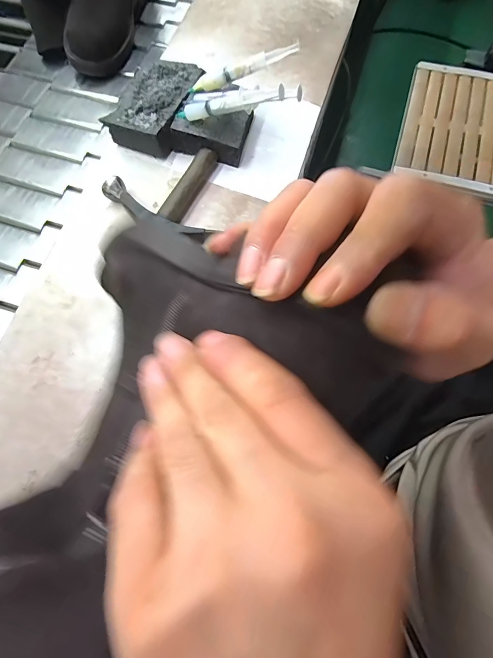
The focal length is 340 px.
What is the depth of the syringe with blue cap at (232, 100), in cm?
37.7
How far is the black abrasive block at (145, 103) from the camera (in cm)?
43.9
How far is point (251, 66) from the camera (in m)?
0.400
